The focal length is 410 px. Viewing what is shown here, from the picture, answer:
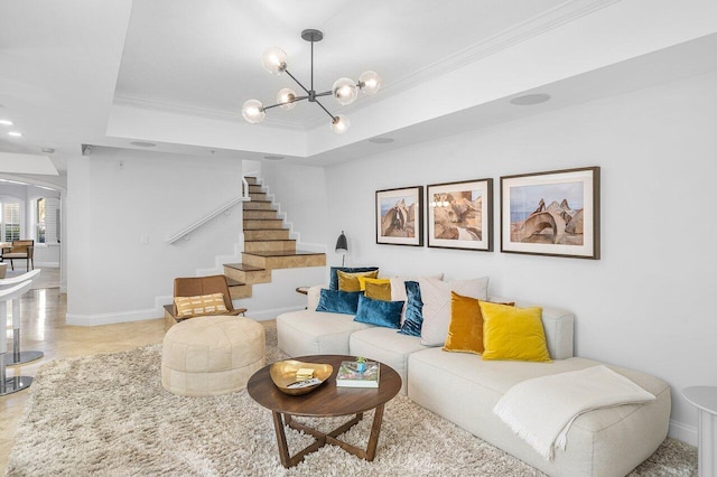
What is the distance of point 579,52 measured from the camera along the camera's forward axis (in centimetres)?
243

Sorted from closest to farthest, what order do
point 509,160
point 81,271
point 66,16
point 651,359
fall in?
point 66,16, point 651,359, point 509,160, point 81,271

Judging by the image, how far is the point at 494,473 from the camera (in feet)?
7.15

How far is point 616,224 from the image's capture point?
2797 millimetres

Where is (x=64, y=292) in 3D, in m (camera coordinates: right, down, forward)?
(-5.40, 1.00, 7.58)

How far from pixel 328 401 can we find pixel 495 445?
1.04 metres

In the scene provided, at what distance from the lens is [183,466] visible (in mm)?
2248

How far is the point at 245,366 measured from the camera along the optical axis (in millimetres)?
3275

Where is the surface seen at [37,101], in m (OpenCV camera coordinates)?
(-2.41, -1.03, 3.10)

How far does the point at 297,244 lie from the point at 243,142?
96.6 inches

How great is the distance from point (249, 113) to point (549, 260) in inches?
96.8

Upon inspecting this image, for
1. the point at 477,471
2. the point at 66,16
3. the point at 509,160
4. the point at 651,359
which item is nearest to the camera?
the point at 66,16

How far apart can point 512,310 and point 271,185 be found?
5.89 metres

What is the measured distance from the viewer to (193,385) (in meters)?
3.13

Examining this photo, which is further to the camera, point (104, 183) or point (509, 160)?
point (104, 183)

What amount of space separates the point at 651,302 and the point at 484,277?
1.28 m

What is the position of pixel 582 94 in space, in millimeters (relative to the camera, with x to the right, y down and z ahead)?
(1519, -978, 2805)

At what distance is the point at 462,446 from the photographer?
7.98 feet

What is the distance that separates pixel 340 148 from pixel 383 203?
0.81m

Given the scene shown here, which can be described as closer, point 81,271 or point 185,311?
point 185,311

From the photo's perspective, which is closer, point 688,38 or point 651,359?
point 688,38

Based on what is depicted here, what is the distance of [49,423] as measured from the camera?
106 inches

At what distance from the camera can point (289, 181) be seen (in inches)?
278
